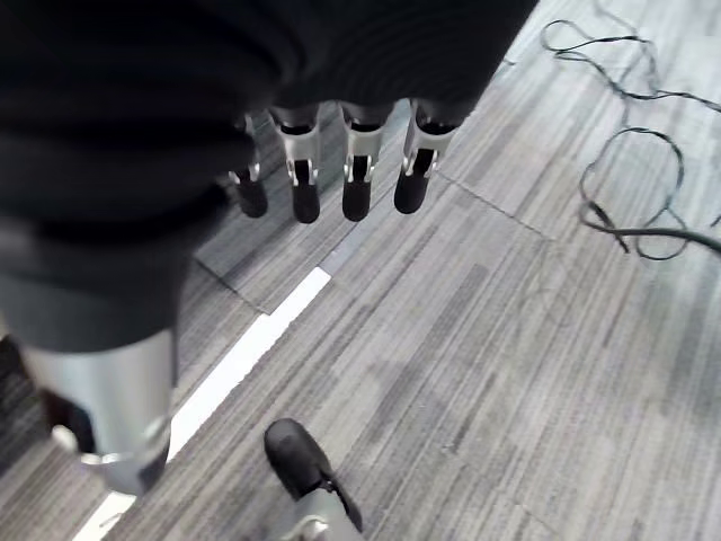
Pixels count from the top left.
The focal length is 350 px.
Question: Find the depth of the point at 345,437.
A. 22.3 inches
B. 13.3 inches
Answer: A. 22.3 inches

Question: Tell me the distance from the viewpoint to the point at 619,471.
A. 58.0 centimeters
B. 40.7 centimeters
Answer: A. 58.0 centimeters

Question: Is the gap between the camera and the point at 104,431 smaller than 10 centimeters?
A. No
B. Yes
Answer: B. Yes

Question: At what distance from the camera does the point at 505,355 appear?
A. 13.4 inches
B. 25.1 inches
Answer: B. 25.1 inches

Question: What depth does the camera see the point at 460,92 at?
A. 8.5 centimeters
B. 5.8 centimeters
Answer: A. 8.5 centimeters

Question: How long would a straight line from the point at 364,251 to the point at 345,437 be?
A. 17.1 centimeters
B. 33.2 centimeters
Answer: B. 33.2 centimeters

